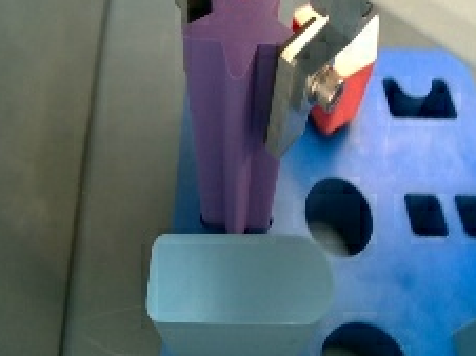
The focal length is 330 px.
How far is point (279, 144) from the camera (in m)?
0.129
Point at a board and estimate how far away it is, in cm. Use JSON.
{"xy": [426, 165], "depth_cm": 22.4}
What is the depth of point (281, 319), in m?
0.089
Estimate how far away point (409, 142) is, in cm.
23.4
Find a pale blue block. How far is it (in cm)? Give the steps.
Pixel: (236, 304)
Endpoints: (148, 311), (325, 311)
Apparent span = 325 − 148 = 177 px
True span ≈ 4.8 cm
Distance = focal length × true span ÷ apparent span = 330 × 4.8 ÷ 177 = 8.9 cm
